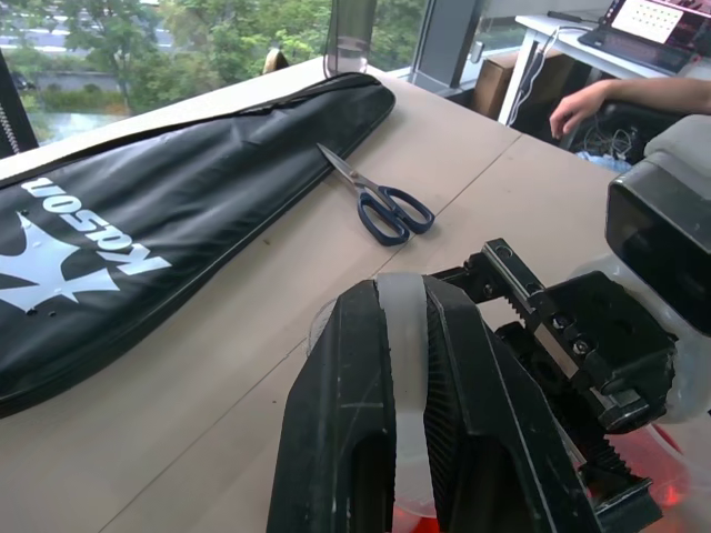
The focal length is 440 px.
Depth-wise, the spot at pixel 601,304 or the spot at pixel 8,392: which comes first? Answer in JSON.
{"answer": "spot at pixel 601,304"}
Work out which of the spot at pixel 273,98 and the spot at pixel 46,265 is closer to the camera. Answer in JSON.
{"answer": "spot at pixel 46,265"}
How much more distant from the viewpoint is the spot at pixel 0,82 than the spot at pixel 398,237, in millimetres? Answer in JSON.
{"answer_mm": 104}
